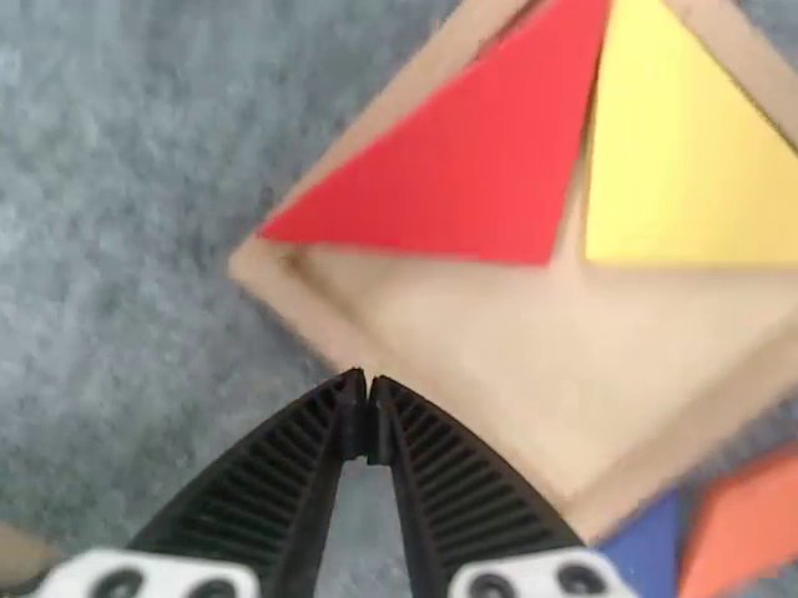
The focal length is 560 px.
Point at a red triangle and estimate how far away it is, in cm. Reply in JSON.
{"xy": [461, 175], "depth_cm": 12.9}
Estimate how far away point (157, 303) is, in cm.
15.0
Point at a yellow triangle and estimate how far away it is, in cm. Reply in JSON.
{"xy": [686, 163], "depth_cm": 12.7}
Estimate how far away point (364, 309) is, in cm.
14.6
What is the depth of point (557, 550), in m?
0.080
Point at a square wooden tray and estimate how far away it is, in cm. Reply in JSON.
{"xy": [424, 361], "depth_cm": 14.9}
